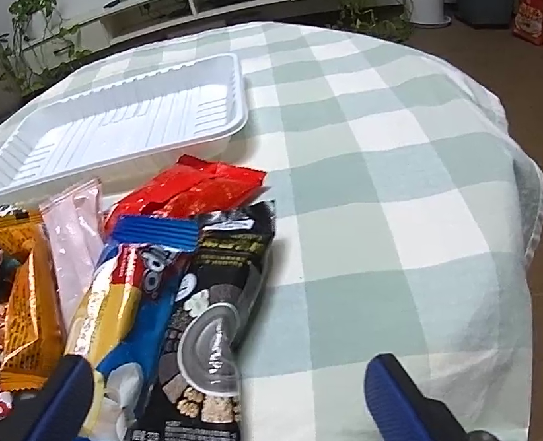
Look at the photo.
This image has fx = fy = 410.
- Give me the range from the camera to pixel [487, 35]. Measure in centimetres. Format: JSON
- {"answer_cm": 179.2}
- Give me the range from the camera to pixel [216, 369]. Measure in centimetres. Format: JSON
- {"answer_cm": 14.9}
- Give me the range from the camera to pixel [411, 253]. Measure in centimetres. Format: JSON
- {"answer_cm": 21.1}
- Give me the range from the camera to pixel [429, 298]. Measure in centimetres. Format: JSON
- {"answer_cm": 18.7}
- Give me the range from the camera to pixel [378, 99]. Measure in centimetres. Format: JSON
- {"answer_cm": 34.5}
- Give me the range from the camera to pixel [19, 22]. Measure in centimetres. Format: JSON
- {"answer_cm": 177.7}
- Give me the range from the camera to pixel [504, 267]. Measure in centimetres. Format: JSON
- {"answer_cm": 19.6}
